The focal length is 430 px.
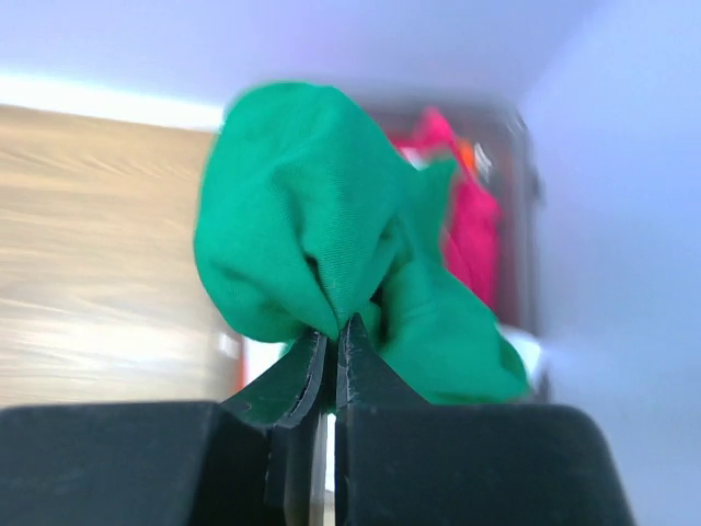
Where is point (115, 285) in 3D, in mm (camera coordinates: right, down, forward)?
(-275, 22, 498)

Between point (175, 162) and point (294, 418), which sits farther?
point (175, 162)

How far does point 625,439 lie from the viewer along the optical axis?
29.7 centimetres

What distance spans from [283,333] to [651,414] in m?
0.27

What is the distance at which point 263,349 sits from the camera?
16.17 inches

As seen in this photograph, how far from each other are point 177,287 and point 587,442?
0.52m

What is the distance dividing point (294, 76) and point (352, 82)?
65 millimetres

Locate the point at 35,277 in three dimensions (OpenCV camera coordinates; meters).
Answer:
(-0.366, 0.013, 0.494)

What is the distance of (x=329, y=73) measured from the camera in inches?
18.24

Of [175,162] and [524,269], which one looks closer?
[524,269]

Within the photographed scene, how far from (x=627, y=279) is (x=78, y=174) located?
1.944ft

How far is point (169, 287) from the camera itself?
1.646ft

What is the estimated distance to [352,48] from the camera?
424mm

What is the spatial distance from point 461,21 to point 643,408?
1.102 ft

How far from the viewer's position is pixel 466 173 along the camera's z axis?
0.50m

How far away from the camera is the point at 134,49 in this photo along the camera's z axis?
45.9 cm

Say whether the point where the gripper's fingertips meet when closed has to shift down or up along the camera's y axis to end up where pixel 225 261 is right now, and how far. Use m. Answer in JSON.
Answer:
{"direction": "up", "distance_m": 0.021}

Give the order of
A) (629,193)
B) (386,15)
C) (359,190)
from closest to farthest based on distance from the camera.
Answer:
(359,190), (629,193), (386,15)

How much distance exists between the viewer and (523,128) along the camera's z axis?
48.0cm

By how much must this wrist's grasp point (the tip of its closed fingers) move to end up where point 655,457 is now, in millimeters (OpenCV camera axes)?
(197, 102, 121)

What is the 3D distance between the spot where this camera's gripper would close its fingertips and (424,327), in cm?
3.0

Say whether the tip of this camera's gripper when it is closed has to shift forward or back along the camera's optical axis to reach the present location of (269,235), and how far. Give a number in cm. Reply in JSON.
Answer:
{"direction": "back", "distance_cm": 2.7}

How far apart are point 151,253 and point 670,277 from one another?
0.50 metres

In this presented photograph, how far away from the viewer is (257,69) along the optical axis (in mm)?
469

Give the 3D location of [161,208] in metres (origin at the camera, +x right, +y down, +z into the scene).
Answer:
(-0.233, -0.070, 0.525)

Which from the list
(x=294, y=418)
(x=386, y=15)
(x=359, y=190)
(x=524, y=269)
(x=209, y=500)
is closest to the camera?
(x=209, y=500)
